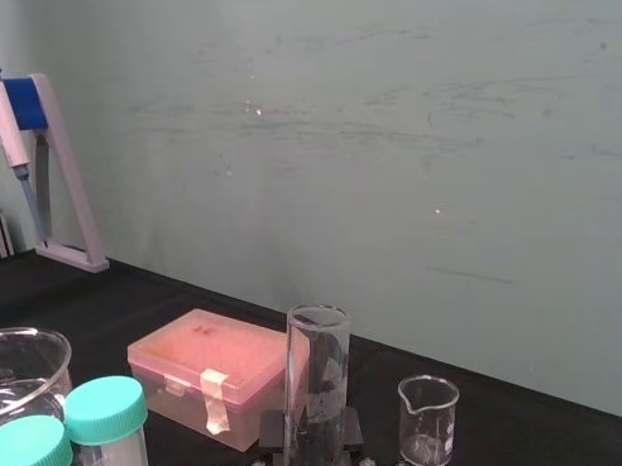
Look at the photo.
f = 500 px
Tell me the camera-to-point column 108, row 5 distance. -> 1015 mm
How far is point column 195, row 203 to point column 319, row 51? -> 425 mm
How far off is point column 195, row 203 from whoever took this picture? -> 1025 mm
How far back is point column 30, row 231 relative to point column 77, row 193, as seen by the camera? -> 857 mm
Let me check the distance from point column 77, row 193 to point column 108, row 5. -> 539 mm
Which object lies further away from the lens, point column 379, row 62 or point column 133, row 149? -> point column 133, row 149
